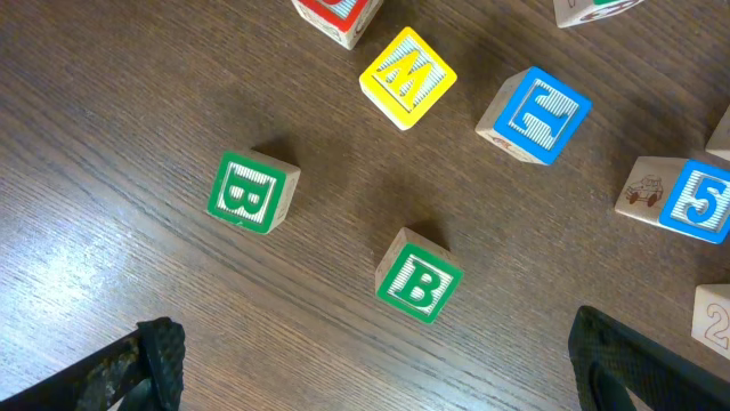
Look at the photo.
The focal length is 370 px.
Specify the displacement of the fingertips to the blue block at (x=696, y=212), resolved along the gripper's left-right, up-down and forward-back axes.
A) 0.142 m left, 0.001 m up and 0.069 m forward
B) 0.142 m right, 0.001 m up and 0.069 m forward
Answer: B
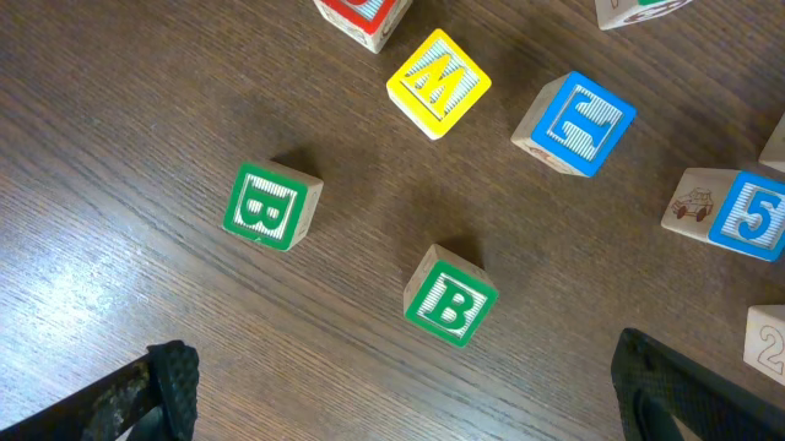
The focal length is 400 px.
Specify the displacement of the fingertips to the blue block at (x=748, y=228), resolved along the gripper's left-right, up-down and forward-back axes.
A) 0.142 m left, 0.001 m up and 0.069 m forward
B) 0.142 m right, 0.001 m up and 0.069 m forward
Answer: B
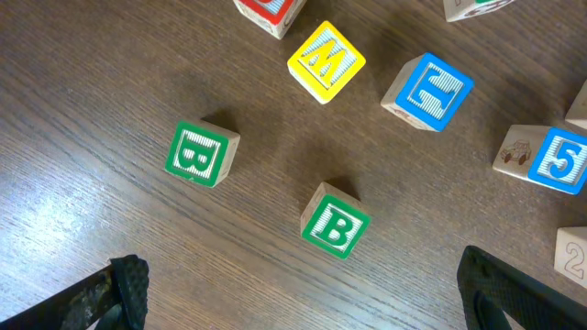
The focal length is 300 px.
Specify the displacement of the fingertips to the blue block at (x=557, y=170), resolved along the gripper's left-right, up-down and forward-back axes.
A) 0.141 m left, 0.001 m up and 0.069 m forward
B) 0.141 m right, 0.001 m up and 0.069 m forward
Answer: B
